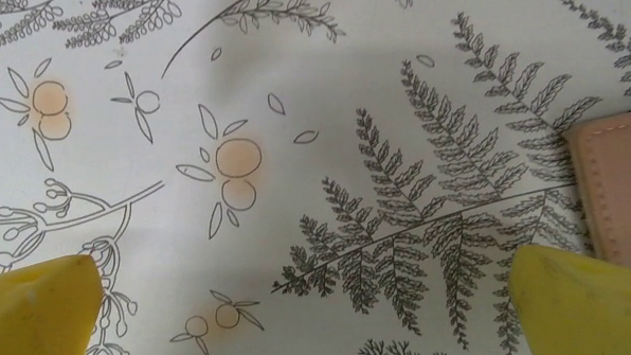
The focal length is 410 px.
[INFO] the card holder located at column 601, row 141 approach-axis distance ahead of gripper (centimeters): 2.4
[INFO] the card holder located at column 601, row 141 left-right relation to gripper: right
